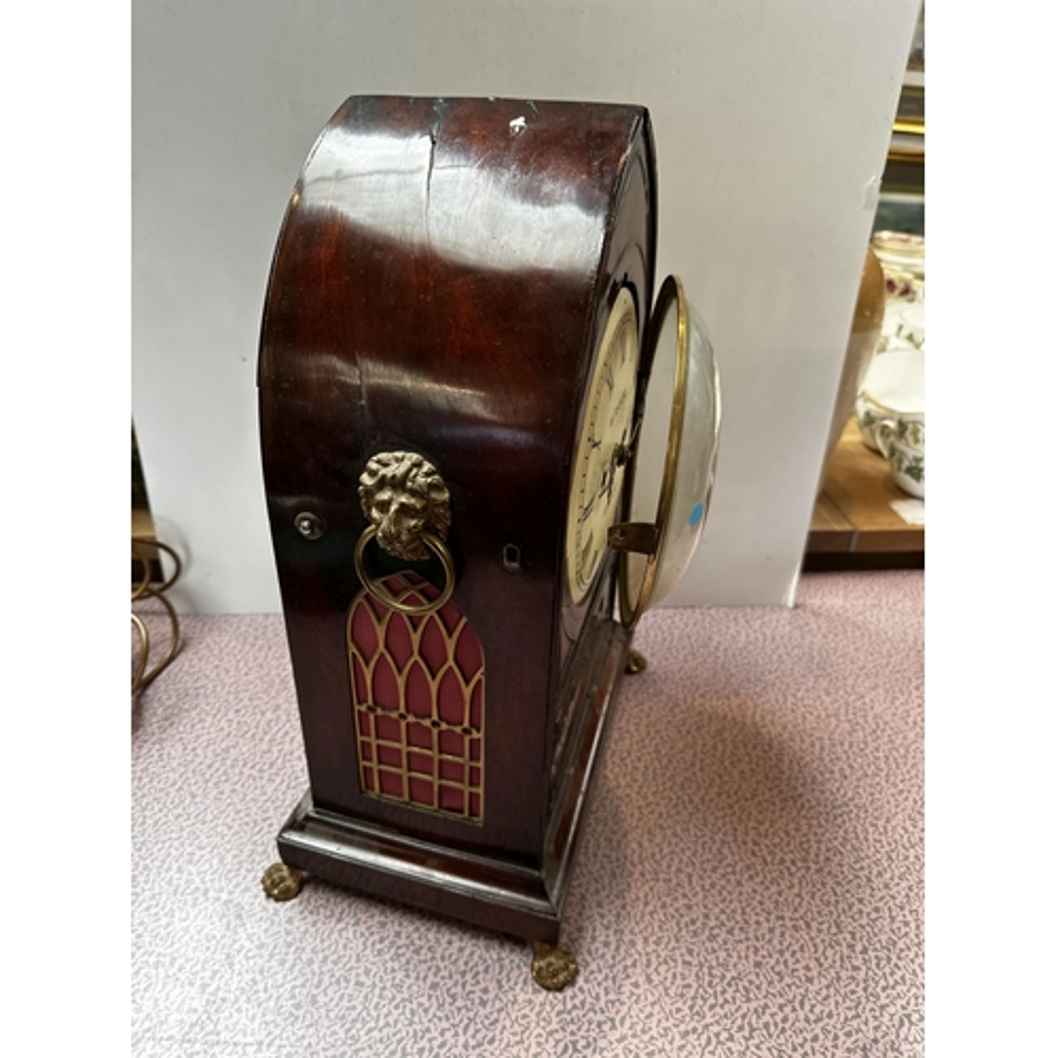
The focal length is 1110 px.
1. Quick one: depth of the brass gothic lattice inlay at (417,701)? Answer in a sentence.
From where the picture was taken, the brass gothic lattice inlay at (417,701) is about 0.62 m away.
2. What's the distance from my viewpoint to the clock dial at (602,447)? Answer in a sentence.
The clock dial at (602,447) lies at roughly 0.59 m from the camera.
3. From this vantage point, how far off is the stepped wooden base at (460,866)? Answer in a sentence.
The depth of the stepped wooden base at (460,866) is 0.66 m.
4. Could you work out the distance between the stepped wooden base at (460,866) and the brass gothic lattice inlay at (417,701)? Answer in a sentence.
The distance of the stepped wooden base at (460,866) from the brass gothic lattice inlay at (417,701) is about 0.11 m.
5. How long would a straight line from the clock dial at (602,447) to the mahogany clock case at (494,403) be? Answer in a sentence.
The distance separating the clock dial at (602,447) and the mahogany clock case at (494,403) is roughly 0.10 m.
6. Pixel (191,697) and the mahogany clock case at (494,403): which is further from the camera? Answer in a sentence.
Of the two, pixel (191,697) and the mahogany clock case at (494,403), the farther is pixel (191,697).
